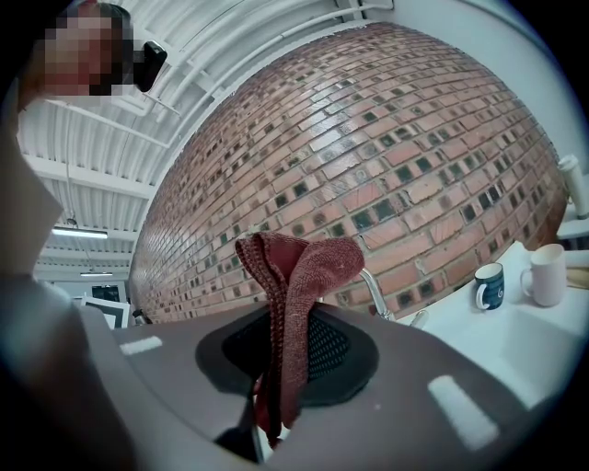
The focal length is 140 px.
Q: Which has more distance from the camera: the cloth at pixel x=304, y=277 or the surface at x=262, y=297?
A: The surface at x=262, y=297
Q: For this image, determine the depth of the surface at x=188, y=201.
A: 79.7 cm
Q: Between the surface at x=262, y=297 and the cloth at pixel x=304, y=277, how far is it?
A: 45.2 cm
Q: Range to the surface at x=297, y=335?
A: 7.9 cm
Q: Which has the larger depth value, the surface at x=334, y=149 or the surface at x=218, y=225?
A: The surface at x=218, y=225
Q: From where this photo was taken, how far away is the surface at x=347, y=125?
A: 39.2 cm
